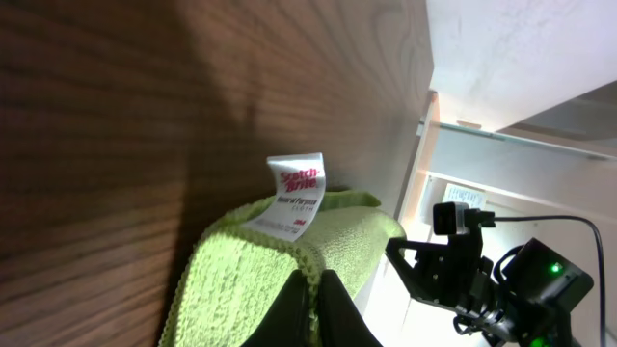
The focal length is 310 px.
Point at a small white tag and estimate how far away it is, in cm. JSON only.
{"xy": [283, 222], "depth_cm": 13.3}
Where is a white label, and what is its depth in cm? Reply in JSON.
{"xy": [459, 194], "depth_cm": 315.0}
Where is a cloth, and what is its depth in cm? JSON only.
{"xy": [243, 263], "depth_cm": 13.9}
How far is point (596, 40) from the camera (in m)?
0.501
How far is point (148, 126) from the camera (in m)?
0.089
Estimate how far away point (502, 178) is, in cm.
294.4
